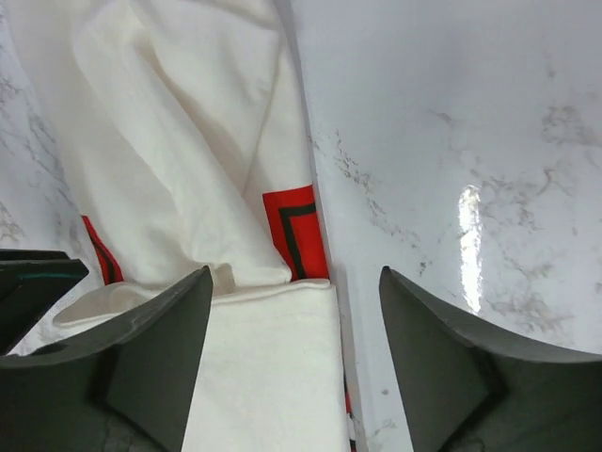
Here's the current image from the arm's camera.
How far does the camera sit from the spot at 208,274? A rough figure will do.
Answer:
about 146 mm
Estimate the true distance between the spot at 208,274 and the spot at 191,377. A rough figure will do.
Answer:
about 40 mm
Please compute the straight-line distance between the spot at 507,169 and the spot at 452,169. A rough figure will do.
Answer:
about 27 mm
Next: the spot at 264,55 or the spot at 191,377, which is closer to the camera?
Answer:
the spot at 191,377
